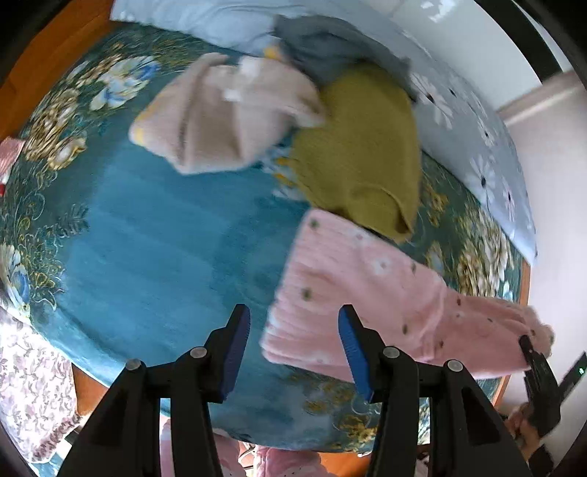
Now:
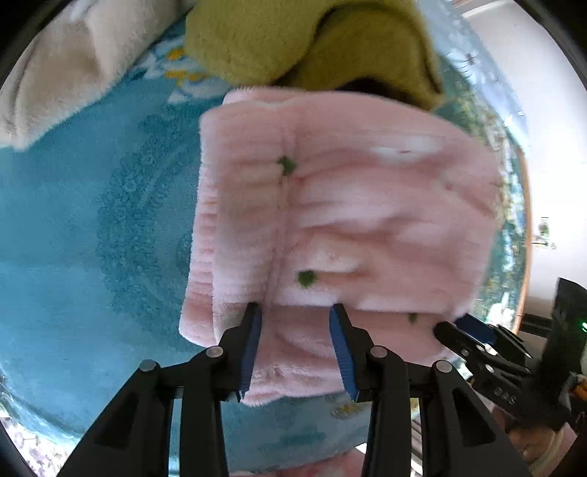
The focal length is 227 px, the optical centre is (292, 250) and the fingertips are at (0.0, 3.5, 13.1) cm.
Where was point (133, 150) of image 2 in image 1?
[249, 213]
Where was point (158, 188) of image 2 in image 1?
[258, 240]
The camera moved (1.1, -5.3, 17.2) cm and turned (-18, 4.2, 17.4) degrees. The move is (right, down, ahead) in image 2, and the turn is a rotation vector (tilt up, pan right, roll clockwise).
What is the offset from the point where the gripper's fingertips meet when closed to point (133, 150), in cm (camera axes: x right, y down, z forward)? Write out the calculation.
Match in image 1: (249, 213)
Lens distortion: too large to triangulate
Depth by eye ≈ 14.4 cm
Right of the camera ≈ -13.6 cm
Down from the camera ≈ -8.5 cm
From the fingertips = (right, down, depth) - fingertips = (-13.6, -8.5, 14.4) - (0.0, 3.5, 13.1) = (-13.6, -12.0, 1.3) cm
Would the fingertips close on that exact spot? no
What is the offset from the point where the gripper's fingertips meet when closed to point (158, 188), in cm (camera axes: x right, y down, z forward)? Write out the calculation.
Match in image 1: (258, 240)
Lens distortion: too large to triangulate
Depth by eye ≈ 15.3 cm
Right of the camera ≈ -10.7 cm
Down from the camera ≈ -4.9 cm
From the fingertips = (right, down, depth) - fingertips = (-10.7, -4.9, 15.3) - (0.0, 3.5, 13.1) = (-10.7, -8.4, 2.2) cm
Would the fingertips close on that exact spot? no
